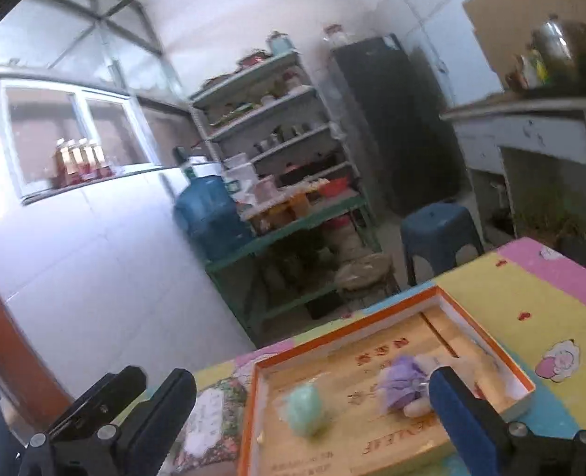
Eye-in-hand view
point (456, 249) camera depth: 0.993 m.
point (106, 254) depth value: 0.771 m.
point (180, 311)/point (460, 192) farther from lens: Point (460, 192).
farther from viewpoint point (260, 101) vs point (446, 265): Point (260, 101).
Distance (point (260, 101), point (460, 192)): 1.936 m.
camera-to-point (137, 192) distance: 1.072 m.
